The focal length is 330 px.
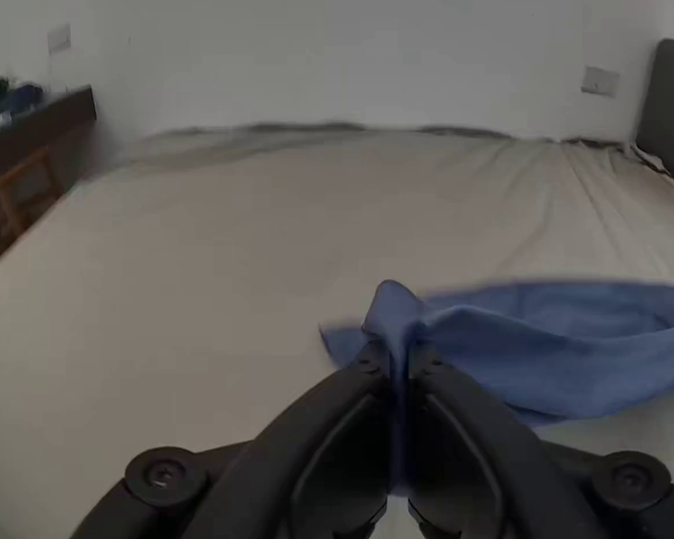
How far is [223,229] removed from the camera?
0.592 m

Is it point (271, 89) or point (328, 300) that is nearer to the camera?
point (328, 300)

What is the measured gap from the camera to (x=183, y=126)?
42.85 inches

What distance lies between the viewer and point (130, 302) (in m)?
0.450

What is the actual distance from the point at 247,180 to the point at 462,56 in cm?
76.6

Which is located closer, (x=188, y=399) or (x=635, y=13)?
(x=188, y=399)

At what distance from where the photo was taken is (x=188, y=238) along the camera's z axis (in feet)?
1.879

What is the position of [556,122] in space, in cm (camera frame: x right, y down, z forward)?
(79.7, -51.9, 92.4)

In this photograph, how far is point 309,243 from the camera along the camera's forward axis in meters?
0.550

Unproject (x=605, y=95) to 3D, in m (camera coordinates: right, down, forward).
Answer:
(0.993, -0.619, 0.810)

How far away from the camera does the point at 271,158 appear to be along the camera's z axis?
0.839 m

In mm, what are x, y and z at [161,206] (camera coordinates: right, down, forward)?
(-397, -121, 670)

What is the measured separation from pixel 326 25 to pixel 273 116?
36.0 cm

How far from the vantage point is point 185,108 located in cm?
104.0

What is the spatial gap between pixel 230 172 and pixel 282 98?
40.1cm

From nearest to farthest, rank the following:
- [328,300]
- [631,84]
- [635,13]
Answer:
[328,300] < [635,13] < [631,84]

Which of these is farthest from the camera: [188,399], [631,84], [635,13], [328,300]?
[631,84]

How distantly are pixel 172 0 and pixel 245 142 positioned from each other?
0.603 m

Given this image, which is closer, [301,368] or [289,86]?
[301,368]

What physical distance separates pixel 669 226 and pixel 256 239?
91.9 centimetres

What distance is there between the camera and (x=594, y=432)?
247 mm

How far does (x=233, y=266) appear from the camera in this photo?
51.2 cm

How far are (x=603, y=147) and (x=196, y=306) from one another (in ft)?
4.564
